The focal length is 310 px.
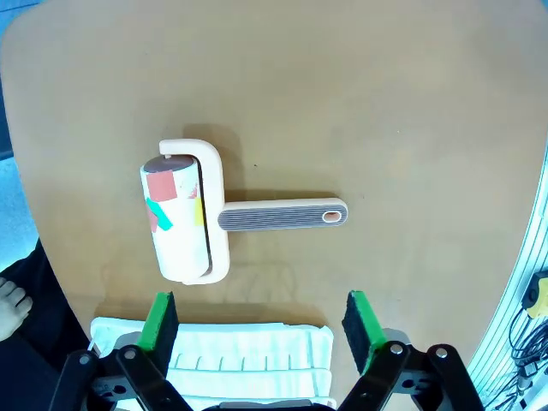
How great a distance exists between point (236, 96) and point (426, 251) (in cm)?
24.1

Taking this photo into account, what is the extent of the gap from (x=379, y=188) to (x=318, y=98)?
9.8cm

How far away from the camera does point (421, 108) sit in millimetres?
234

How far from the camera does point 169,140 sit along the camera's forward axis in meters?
0.232

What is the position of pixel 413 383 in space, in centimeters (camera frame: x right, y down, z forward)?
(4.8, 6.0, 8.9)

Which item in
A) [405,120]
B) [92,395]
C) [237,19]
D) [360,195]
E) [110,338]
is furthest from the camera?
[110,338]

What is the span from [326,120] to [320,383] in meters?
0.318

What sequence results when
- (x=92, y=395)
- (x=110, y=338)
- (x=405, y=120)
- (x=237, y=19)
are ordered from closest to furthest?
1. (x=92, y=395)
2. (x=237, y=19)
3. (x=405, y=120)
4. (x=110, y=338)

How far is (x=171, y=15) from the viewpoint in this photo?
207mm

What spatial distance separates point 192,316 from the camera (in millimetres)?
350

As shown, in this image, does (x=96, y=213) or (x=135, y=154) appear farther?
(x=96, y=213)

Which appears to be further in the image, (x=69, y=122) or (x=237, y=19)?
(x=69, y=122)

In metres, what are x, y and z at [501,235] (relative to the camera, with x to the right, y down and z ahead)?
(0.259, 0.026, 0.287)

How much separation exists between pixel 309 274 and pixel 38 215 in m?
0.325

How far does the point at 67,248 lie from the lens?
31.5 centimetres

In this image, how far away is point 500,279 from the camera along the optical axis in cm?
31.6

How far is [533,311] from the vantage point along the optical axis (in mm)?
448

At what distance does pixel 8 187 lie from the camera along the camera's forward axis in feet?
3.698

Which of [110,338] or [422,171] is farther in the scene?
[110,338]

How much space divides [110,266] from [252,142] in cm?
22.1

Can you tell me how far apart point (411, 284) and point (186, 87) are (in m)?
0.304

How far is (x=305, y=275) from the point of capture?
0.315 m

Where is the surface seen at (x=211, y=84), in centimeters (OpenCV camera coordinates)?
(-5.1, -10.3, 23.4)
